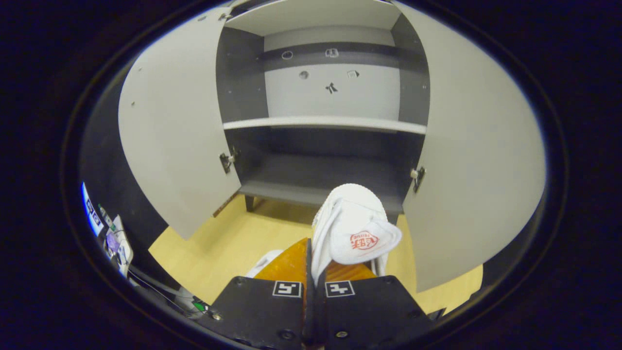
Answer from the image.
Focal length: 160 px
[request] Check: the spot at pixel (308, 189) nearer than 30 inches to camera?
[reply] yes
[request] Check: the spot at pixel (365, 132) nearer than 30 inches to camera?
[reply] yes
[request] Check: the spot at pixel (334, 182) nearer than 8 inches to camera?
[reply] no
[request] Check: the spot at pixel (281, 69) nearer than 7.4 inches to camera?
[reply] no
